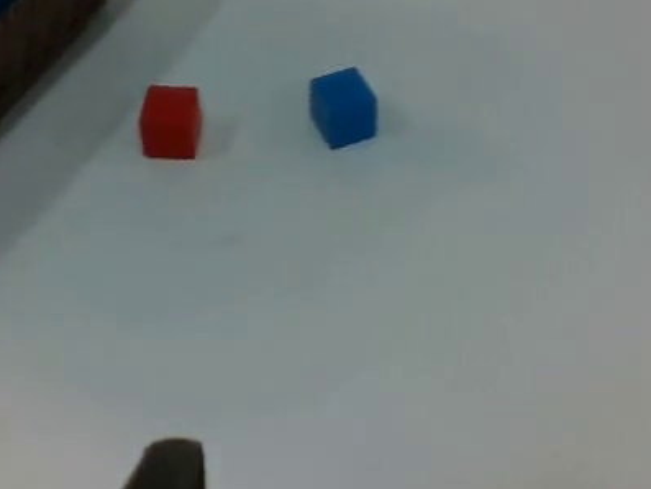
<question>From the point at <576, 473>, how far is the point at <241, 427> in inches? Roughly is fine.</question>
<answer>6 inches.</answer>
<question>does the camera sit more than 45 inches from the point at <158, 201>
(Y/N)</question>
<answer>N.</answer>
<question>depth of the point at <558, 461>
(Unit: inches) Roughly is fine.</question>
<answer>17 inches.</answer>
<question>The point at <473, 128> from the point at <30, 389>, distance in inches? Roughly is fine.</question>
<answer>11 inches.</answer>
